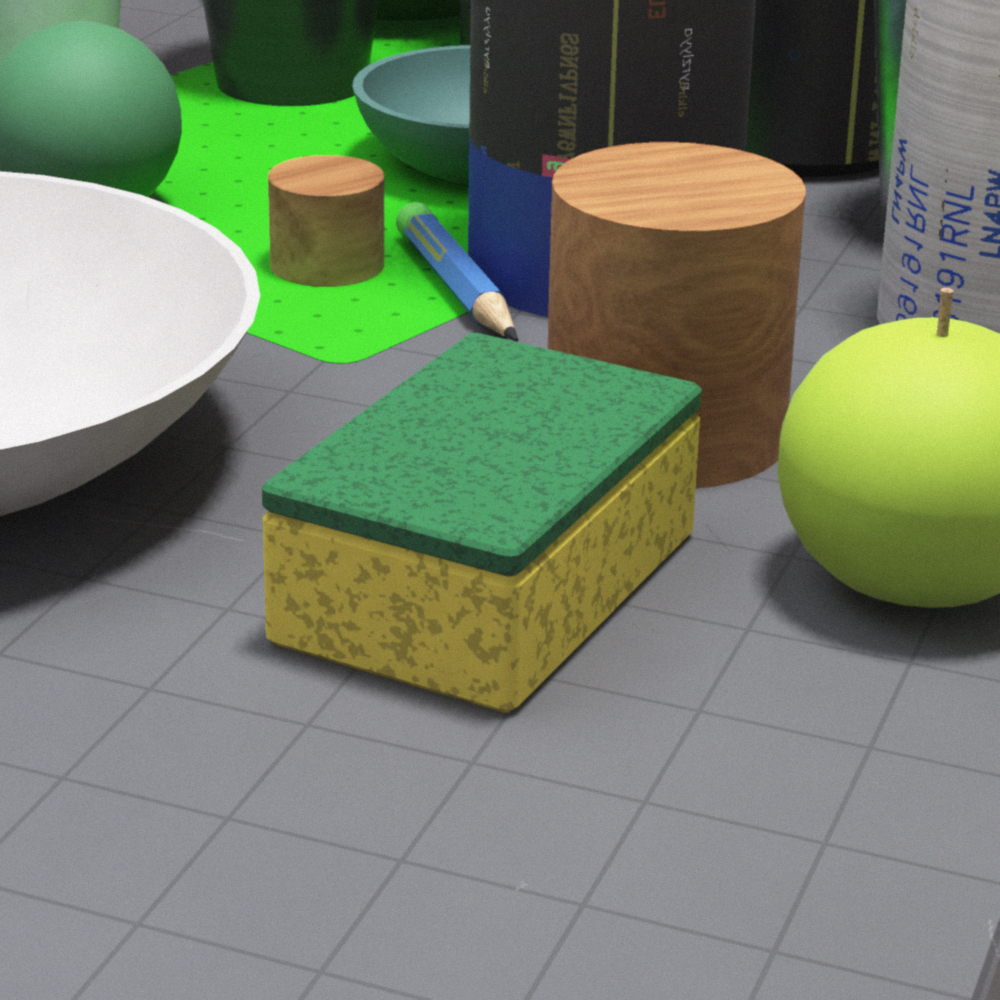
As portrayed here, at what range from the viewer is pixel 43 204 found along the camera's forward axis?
0.658 m

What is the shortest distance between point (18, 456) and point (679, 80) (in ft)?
0.720

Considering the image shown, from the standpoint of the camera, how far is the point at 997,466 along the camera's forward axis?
513mm

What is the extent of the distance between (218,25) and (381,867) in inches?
17.33

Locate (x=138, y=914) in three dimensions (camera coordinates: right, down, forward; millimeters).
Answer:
(-64, 73, 445)

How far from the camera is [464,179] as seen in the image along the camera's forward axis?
2.506 ft

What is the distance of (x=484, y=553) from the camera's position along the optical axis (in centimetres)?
49.0

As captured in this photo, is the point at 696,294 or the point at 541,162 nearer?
the point at 696,294

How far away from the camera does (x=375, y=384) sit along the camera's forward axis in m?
0.645

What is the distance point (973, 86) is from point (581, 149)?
0.103 metres

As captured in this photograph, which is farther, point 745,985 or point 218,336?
point 218,336

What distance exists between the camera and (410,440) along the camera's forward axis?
0.530m

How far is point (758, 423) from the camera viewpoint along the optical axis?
59.6cm

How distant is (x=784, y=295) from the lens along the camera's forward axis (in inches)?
23.12

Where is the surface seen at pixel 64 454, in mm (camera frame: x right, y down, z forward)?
(-91, -10, 532)

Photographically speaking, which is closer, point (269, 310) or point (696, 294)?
point (696, 294)

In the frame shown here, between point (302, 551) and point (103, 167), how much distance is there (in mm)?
237
